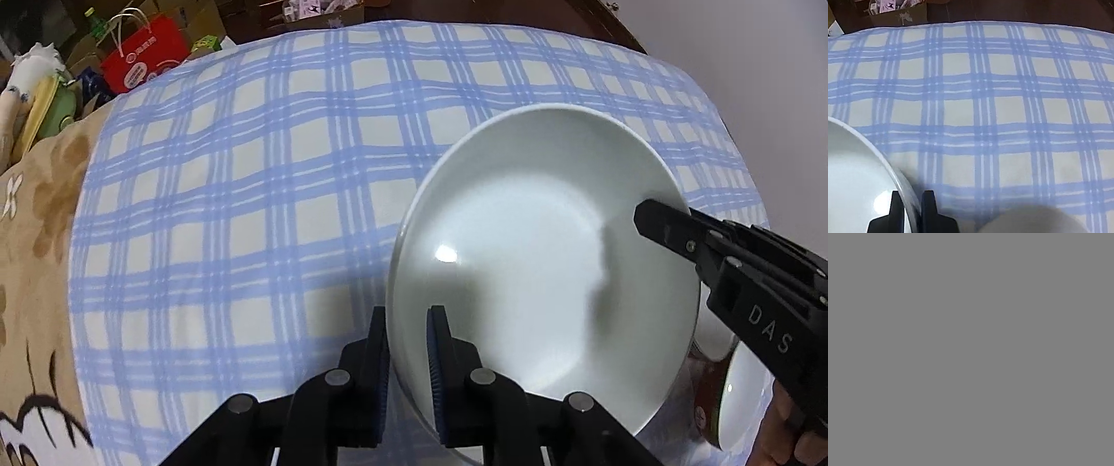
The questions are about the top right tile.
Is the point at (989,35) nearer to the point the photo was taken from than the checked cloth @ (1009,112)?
no
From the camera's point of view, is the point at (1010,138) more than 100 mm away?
yes
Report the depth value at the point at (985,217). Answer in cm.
around 18.1 cm
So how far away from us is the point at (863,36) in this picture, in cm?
around 28.7 cm
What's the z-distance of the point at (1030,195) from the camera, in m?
around 0.191 m
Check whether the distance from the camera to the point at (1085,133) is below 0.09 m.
no
